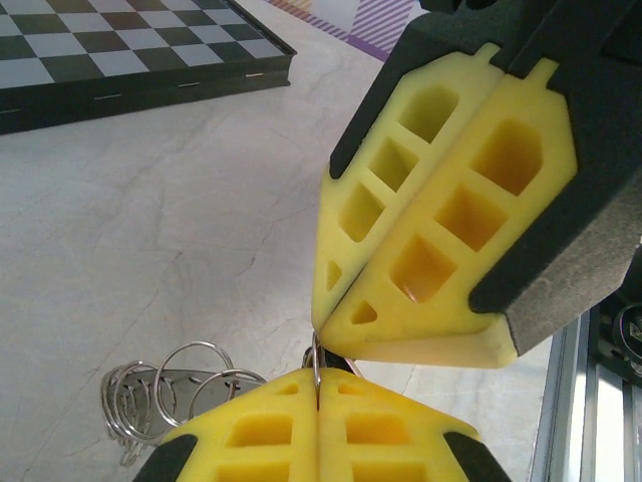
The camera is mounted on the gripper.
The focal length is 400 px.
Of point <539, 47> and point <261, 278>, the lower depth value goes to point <539, 47>.
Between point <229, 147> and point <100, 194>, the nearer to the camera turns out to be point <100, 194>.
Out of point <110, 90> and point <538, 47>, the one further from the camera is point <110, 90>.
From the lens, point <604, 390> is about 30.7 cm away.
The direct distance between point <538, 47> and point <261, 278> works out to 25.4 cm.
